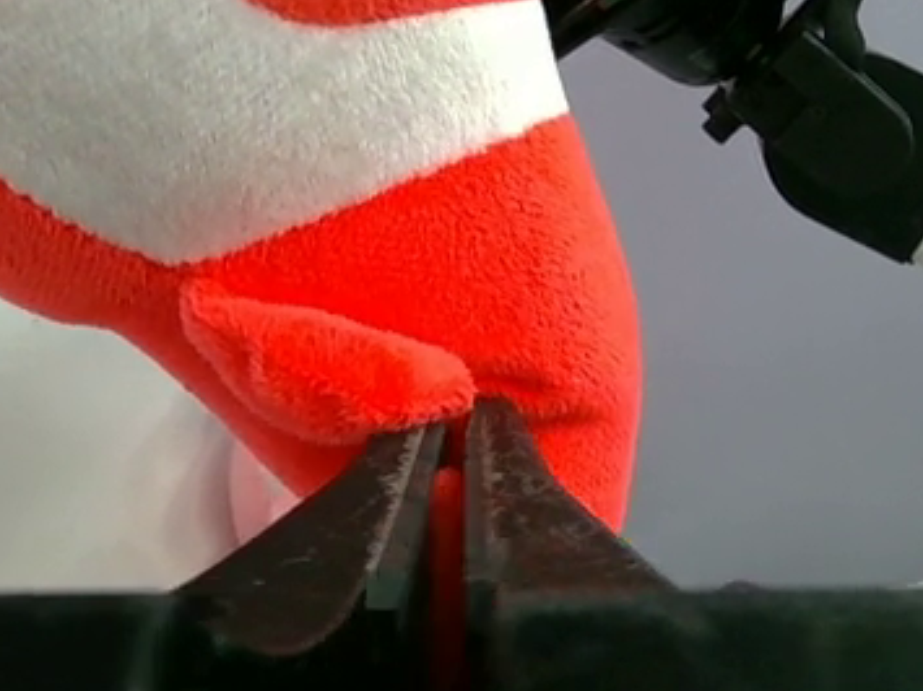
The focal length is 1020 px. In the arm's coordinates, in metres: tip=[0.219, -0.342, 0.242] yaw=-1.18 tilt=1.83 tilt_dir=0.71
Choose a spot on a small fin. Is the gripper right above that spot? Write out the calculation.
Small fin: pixel (328, 362)
Going straight down, the gripper lands at: (458, 413)
Gap right in the image ≈ -0.023 m
Gap up in the image ≈ -0.014 m (as if seen from straight overhead; perspective puts the point's pixel above the landing spot)
Image right, in the arm's axes = (cos(yaw), sin(yaw)) = (cos(-1.18), sin(-1.18)) = (0.381, -0.925)
Image up, in the arm's axes = (-sin(yaw), cos(yaw)) = (0.925, 0.381)
Move = gap right × image right + gap up × image up = -0.023 × (0.381, -0.925) + (-0.014) × (0.925, 0.381) = (-0.022, 0.016) m
Target = tip + move = (0.219, -0.342) + (-0.022, 0.016) = (0.197, -0.326) m
Distance to move = √((-0.022)² + 0.016²) = 0.027 m
Lined up (within 0.02 m)? 0.027 ≥ 0.02, so no
